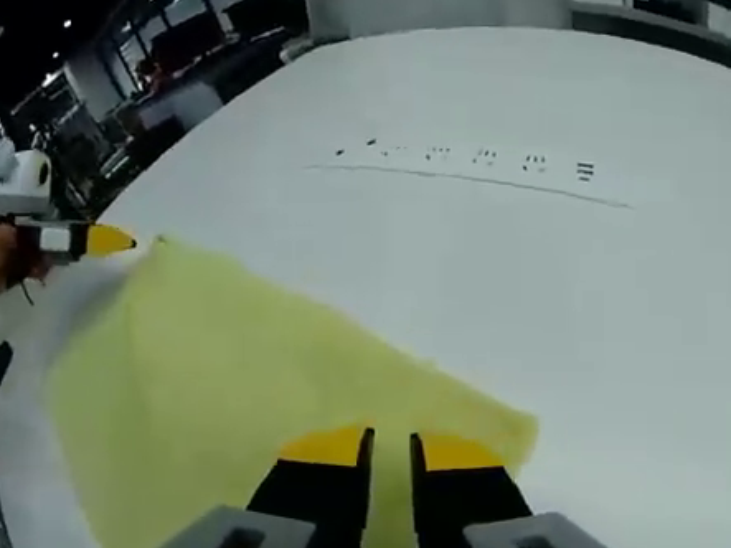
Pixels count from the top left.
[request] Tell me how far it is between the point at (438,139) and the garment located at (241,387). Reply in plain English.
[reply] The distance is about 0.265 meters.
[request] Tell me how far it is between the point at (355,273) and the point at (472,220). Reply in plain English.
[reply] The distance is about 0.085 meters.
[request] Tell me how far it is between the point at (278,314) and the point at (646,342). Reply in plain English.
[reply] The distance is about 0.214 meters.
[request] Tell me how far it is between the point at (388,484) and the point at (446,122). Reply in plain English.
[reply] The distance is about 0.318 meters.
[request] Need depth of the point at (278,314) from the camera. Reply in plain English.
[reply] I'd say 0.214 meters.
